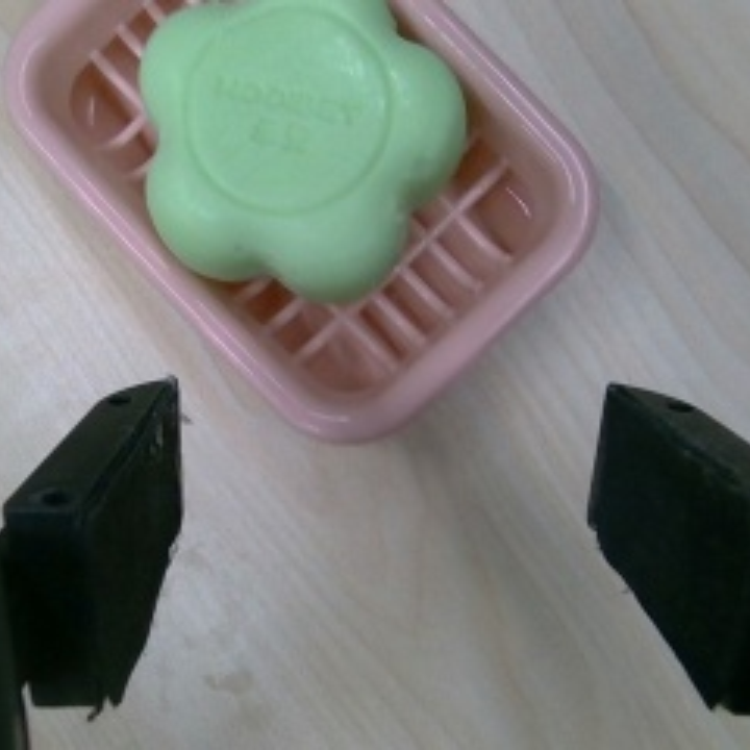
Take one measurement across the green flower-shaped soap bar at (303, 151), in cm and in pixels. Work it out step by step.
Physical size ≈ 5.8 cm
Edges: (157, 151), (460, 151)
Size in pixels = 460 − 157 = 303 px
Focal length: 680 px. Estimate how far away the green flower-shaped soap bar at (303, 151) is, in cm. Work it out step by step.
Distance = focal length × physical size / size in pixels = 680 × 5.8 / 303 = 13.0 cm
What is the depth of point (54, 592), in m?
0.067
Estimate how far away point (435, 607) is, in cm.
17.2
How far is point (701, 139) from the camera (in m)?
0.167
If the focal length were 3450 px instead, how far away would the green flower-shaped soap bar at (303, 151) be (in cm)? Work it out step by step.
Distance = focal length × physical size / size in pixels = 3450 × 5.8 / 303 = 66.0 cm
